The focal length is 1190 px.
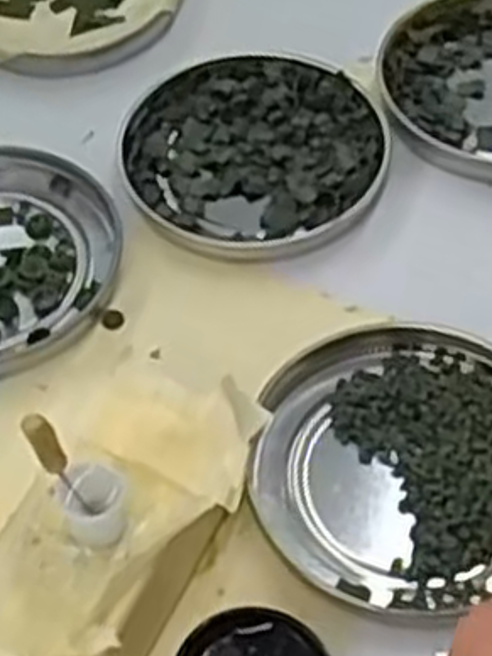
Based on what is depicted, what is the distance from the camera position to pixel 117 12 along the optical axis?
0.41 meters

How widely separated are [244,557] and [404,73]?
0.17m

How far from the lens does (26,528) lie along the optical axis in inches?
10.11

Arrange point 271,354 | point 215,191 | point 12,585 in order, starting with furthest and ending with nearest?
1. point 215,191
2. point 271,354
3. point 12,585

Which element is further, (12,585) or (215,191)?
(215,191)

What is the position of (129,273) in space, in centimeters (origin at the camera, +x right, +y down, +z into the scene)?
(-3.3, -1.6, 33.9)

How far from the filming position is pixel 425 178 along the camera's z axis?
0.36 metres

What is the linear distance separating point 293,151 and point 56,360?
0.10 m

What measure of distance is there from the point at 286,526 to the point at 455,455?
0.04 m

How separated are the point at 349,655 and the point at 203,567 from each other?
1.57 inches

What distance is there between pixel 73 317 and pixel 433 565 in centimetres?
11.9

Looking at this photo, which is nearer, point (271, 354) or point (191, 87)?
point (271, 354)

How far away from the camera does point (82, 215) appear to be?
351mm

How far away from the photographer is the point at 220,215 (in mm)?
353

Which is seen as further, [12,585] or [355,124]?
[355,124]

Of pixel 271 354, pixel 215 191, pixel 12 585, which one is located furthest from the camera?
pixel 215 191

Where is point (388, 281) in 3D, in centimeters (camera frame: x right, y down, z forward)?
(3.9, -1.3, 33.4)

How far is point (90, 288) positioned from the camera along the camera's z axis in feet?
1.10

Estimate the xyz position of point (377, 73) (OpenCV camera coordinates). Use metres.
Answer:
(0.041, -0.079, 0.371)

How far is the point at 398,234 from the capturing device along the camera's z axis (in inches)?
13.48

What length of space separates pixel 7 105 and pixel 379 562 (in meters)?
0.20

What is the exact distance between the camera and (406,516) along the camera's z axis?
0.29 metres

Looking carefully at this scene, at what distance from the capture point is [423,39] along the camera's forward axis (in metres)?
0.39
